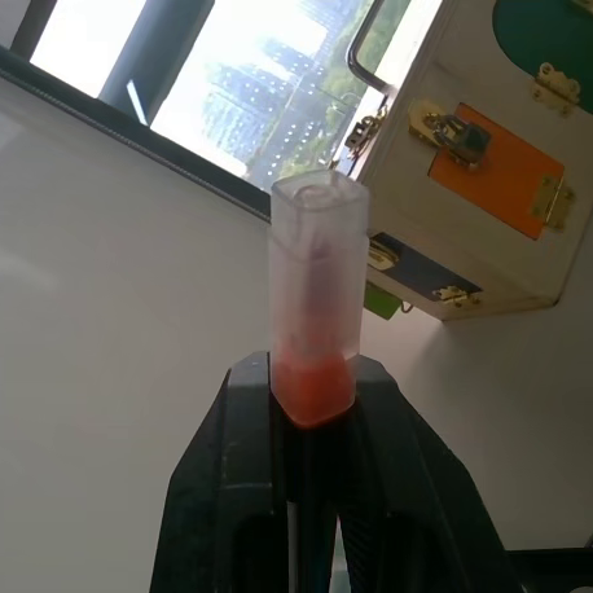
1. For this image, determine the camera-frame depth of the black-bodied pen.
6.4 cm.
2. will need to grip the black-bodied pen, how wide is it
1.2 cm.
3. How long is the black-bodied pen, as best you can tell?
3.4 cm.
